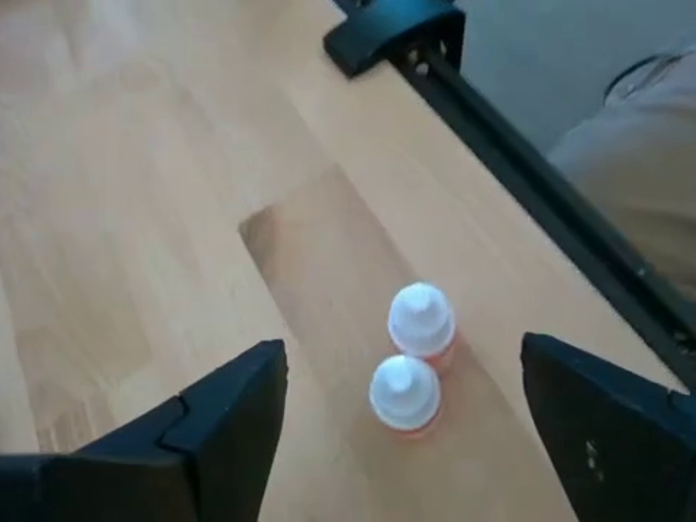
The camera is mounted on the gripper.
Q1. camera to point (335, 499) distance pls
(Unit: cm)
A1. It's 13.7 centimetres away.

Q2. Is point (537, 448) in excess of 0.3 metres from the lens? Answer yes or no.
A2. no

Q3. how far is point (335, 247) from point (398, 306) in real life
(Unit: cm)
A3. They're about 6.4 centimetres apart.

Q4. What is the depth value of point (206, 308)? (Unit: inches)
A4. Roughly 6.8 inches.

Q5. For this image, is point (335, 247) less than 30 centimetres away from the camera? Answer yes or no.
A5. yes

